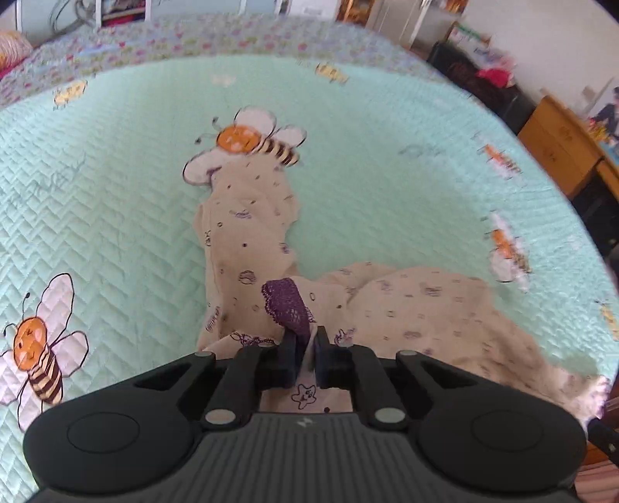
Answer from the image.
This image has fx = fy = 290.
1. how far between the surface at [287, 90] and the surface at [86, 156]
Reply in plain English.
The estimated distance from the surface at [86, 156] to the surface at [287, 90] is 349 mm.
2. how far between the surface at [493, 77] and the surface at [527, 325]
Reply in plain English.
The estimated distance from the surface at [527, 325] to the surface at [493, 77] is 1800 mm.
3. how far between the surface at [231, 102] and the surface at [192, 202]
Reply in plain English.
The estimated distance from the surface at [192, 202] to the surface at [231, 102] is 225 mm.
